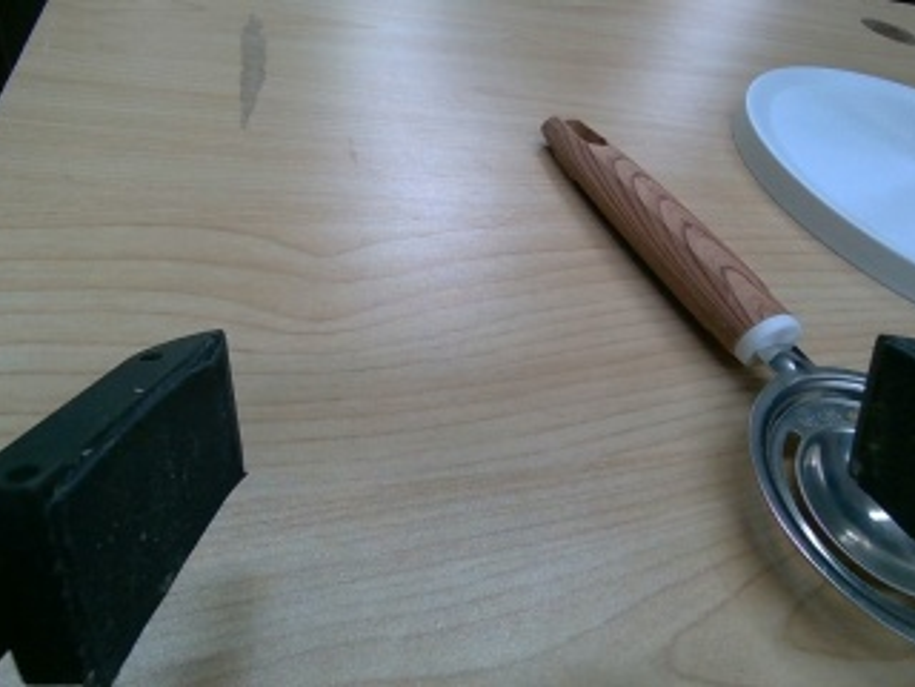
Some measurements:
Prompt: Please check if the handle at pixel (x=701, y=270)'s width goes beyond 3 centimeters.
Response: No

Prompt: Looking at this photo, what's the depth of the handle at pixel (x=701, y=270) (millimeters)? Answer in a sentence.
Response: In camera coordinates, the handle at pixel (x=701, y=270) has a depth of 177 millimeters.

